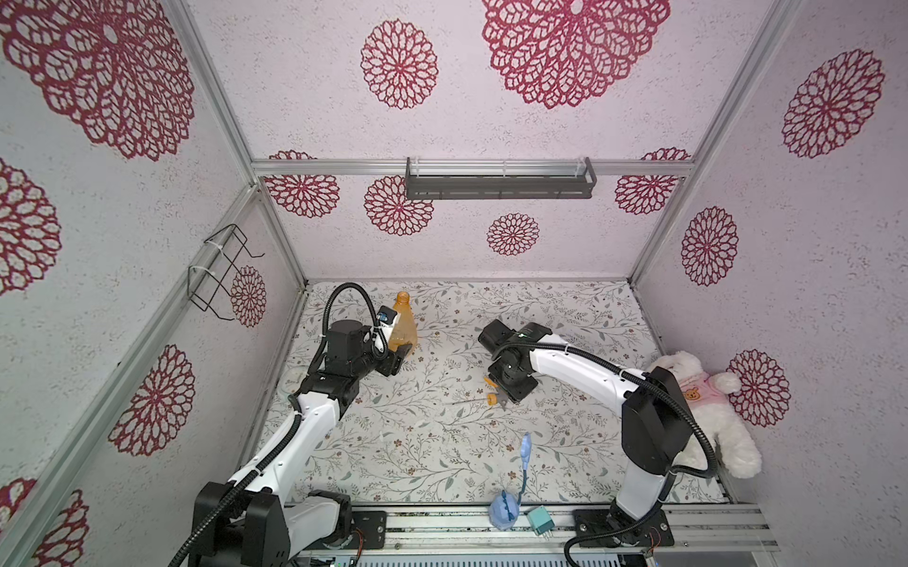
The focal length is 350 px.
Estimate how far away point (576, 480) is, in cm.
82.2
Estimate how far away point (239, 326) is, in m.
0.932
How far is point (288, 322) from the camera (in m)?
1.189
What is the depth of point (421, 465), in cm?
84.4
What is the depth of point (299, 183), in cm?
99.6
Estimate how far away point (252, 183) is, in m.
0.958
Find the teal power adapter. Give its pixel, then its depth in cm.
(543, 524), 74.3 cm
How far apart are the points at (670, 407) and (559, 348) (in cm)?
17.8
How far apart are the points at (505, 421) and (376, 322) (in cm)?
44.7
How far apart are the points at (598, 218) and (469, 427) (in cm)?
74.7
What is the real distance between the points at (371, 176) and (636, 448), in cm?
90.0
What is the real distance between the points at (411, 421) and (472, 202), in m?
0.651
